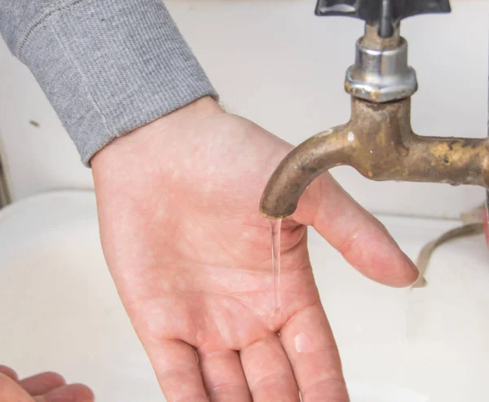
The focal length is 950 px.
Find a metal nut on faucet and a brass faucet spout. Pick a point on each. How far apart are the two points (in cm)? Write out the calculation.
Metal nut on faucet: pixel (381, 74), depth: about 39.2 cm
Brass faucet spout: pixel (304, 170), depth: about 42.9 cm
Difference in the image plane: about 4.8 cm
Depth difference = 42.9 - 39.2 = 3.7 cm
Straight-line distance = sqrt(difference in the image plane^2 + depth difference^2) = sqrt(4.8^2 + 3.7^2) = 6.1 cm
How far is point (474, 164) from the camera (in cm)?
40.7
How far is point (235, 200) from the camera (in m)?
0.541
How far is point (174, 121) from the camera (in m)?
0.573
